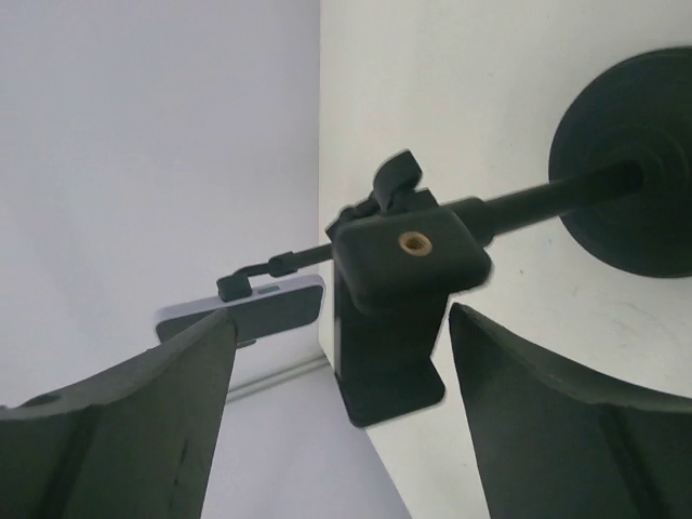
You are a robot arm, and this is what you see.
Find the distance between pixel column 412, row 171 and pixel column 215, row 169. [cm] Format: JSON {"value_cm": 48.2}
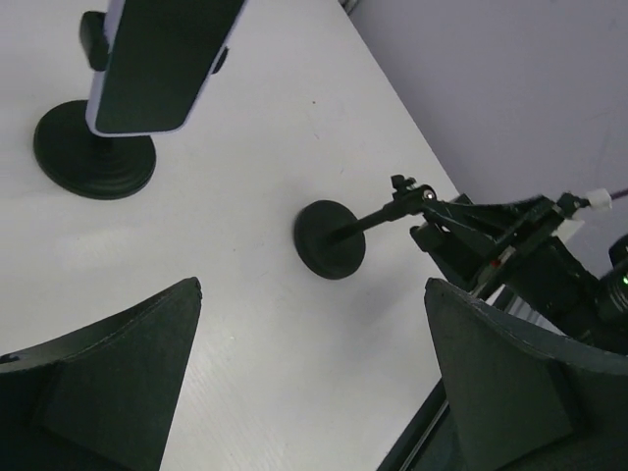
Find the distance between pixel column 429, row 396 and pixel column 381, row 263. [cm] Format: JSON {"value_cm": 20.3}
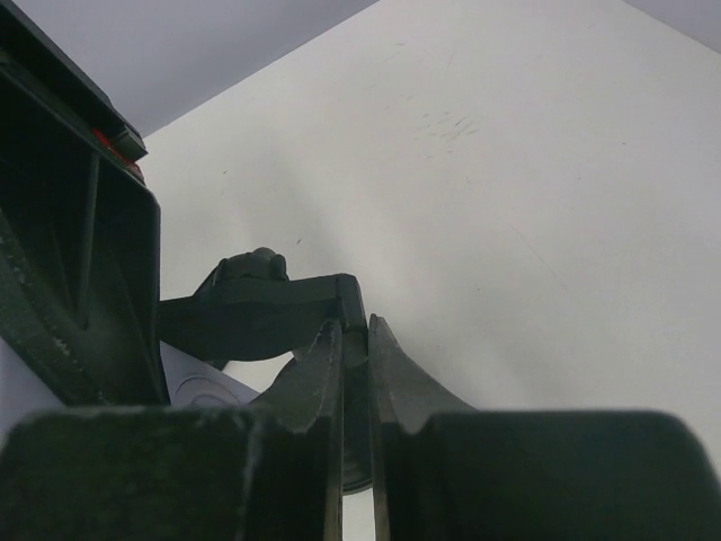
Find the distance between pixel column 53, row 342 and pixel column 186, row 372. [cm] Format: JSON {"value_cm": 6.1}
